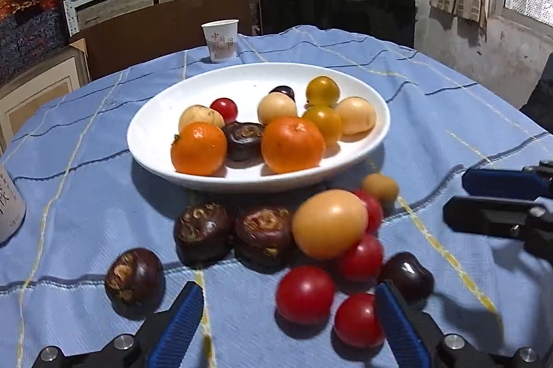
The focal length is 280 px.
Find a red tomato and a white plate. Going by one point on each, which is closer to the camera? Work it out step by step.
Red tomato: at (306, 291), depth: about 13.1 cm
White plate: at (153, 127), depth: about 26.0 cm
Compare the depths: 13.1 < 26.0
Closer to the camera: red tomato
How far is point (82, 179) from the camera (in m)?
0.238
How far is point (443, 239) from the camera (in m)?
0.178
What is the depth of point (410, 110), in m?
0.299
